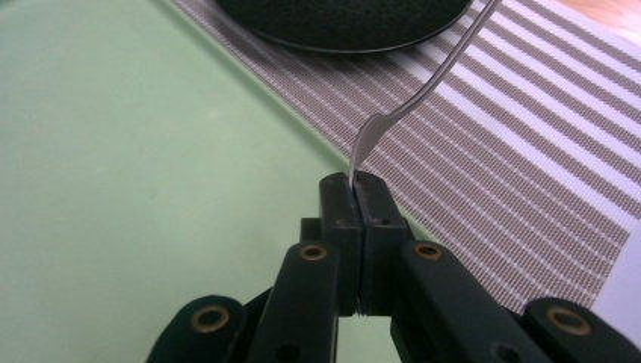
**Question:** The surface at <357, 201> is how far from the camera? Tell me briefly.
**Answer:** Around 3.6 in.

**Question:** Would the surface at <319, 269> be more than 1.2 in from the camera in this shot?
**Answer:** Yes

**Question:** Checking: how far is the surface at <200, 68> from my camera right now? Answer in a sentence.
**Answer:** The depth is 8.7 in.

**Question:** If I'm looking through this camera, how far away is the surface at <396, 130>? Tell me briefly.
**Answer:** Looks like 8.2 in.

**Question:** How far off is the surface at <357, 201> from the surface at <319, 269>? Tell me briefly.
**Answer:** Just about 1.2 in.

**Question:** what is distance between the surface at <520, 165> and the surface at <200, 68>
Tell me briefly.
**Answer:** Looks like 8.5 in.

